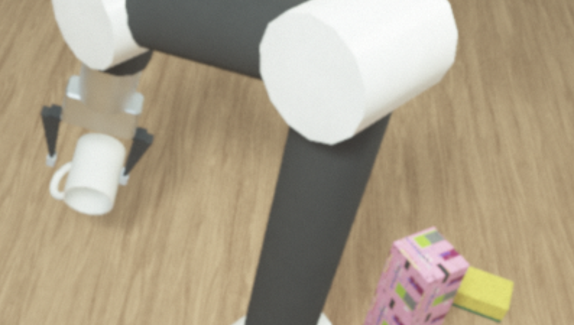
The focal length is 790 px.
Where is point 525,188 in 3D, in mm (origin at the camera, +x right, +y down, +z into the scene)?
(426, 48, 1453)

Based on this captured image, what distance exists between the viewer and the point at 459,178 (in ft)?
4.75

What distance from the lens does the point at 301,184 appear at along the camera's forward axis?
26.68 inches

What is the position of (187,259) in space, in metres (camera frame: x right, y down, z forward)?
(-0.155, 0.150, 1.214)

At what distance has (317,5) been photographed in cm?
57.8

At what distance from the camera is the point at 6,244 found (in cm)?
118.2

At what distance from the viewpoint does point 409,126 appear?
154.0 centimetres

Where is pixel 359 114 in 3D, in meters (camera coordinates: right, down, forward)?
(0.051, -0.034, 0.570)

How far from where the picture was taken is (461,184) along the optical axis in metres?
1.44

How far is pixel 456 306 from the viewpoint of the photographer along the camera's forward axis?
122.2 cm

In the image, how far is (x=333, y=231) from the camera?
0.71 m

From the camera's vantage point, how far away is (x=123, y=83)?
864mm
